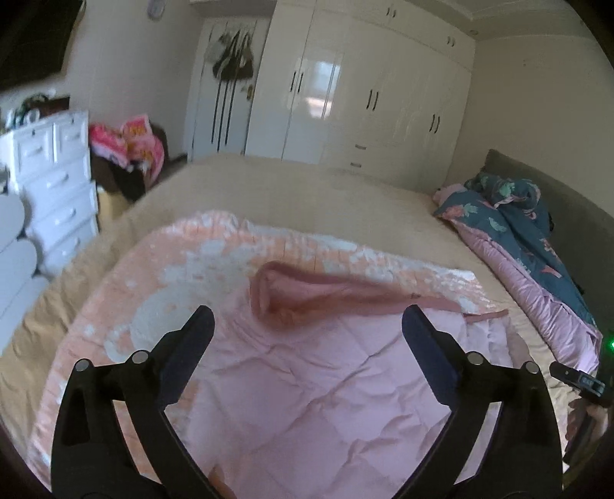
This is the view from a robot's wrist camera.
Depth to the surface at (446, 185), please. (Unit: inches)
99 in
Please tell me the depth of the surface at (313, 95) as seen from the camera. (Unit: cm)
207 cm
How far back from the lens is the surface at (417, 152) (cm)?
239 cm
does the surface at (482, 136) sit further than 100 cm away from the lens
yes
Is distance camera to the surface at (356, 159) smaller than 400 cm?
yes
